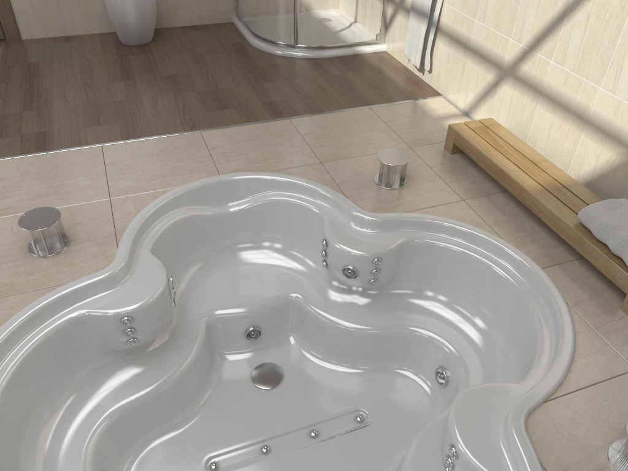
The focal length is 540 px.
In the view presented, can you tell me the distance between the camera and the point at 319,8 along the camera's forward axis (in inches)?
142

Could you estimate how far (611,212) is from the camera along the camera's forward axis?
2.07 meters

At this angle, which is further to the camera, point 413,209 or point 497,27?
point 497,27

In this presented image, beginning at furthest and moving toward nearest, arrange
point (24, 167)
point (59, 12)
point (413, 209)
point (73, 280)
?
point (59, 12)
point (24, 167)
point (413, 209)
point (73, 280)

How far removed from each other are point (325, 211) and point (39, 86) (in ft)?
6.70

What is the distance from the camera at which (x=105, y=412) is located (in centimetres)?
201

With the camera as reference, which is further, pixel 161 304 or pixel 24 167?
pixel 24 167

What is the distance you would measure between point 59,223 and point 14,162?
70 cm

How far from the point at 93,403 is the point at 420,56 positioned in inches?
104

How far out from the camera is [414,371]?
8.14 feet

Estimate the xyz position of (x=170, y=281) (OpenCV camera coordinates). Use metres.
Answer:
(-0.65, 0.21, 2.46)

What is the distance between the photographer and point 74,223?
2250mm

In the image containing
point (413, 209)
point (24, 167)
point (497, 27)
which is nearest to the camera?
point (413, 209)

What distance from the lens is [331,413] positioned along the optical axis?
7.62ft

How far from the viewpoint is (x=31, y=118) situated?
295cm

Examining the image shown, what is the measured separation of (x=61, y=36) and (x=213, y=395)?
2.99 meters

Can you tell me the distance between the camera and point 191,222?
2474 mm

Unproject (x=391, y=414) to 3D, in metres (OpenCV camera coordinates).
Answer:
(0.33, 0.77, 2.33)

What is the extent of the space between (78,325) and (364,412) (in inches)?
47.8

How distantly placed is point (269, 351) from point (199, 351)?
15.8 inches

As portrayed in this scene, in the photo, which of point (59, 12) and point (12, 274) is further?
point (59, 12)

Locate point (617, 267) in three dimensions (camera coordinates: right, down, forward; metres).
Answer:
(1.08, 0.11, 1.95)

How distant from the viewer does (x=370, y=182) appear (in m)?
2.57
